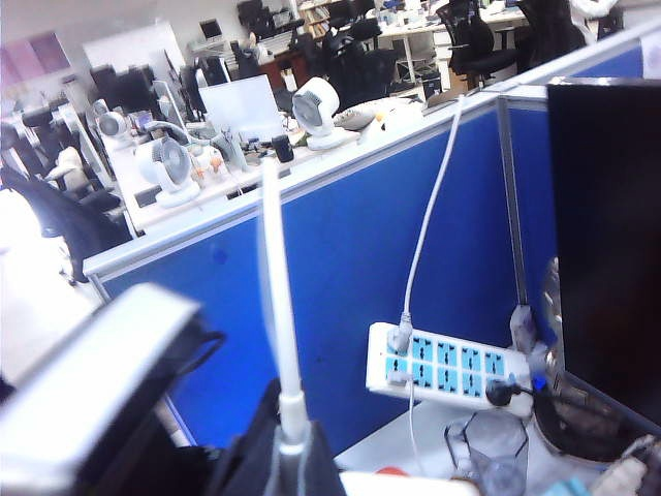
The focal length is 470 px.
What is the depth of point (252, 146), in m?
2.444
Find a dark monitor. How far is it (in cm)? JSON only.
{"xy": [604, 123], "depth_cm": 37.5}
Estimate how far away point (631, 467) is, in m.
0.587
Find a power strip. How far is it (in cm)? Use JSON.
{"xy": [450, 369], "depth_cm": 70.1}
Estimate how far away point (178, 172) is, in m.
2.140
